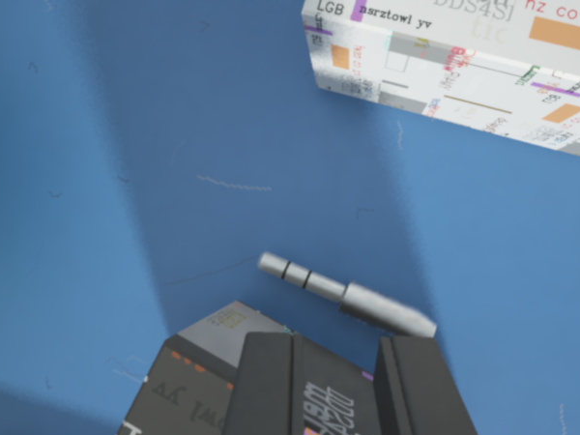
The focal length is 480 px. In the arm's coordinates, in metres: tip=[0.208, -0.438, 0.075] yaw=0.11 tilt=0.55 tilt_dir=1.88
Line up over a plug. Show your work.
Plug: at (355, 300)
Where the gripper would land: (343, 311)
Error right in the picture ~ 0.004 m
Error up in the picture ~ 0.005 m
Picture right, in the arm's axes = (cos(yaw), sin(yaw)) = (cos(0.11), sin(0.11)) = (0.994, 0.110)
Picture up, in the arm's axes = (-sin(yaw), cos(yaw)) = (-0.110, 0.994)
Move = error right * picture right + error up * picture up = 0.004 * (0.994, 0.110) + 0.005 * (-0.110, 0.994) = (0.003, 0.005) m
Target = tip + move = (0.208, -0.438) + (0.003, 0.005) = (0.211, -0.433) m
Distance to move = sqrt(0.003**2 + 0.005**2) = 0.006 m
Lined up before the move (within 0.02 m)? 0.006 < 0.02, so yes
